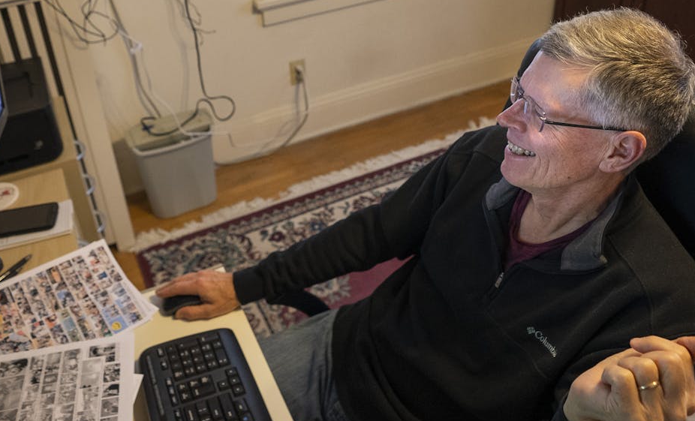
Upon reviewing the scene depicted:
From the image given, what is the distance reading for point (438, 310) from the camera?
1.19 m

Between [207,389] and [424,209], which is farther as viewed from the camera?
[424,209]

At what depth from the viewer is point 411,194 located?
131 cm

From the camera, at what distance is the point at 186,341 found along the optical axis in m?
1.08

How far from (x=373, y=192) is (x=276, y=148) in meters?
0.57

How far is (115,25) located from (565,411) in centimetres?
215

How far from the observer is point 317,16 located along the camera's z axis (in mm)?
2839

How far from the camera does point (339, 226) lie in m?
1.37

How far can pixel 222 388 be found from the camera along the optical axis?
1.02 metres

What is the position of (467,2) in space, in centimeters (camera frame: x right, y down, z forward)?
(56, -97, 324)

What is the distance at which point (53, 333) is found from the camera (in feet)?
3.49

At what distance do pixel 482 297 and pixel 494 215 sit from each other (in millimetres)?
139

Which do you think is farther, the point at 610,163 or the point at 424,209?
the point at 424,209

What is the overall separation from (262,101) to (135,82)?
565mm

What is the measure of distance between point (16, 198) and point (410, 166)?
1748mm

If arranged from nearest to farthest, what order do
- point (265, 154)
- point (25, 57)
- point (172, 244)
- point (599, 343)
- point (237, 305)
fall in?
point (599, 343), point (237, 305), point (25, 57), point (172, 244), point (265, 154)

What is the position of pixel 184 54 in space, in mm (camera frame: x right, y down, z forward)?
(-640, -610, 2632)

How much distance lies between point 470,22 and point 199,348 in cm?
264

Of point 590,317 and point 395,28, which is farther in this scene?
point 395,28

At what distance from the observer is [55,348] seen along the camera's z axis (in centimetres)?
101

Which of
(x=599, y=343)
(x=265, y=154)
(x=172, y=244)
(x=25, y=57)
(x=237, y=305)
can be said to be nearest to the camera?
(x=599, y=343)

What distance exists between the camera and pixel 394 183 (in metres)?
2.77

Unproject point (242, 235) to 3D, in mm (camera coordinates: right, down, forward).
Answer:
(-394, 92, 2494)
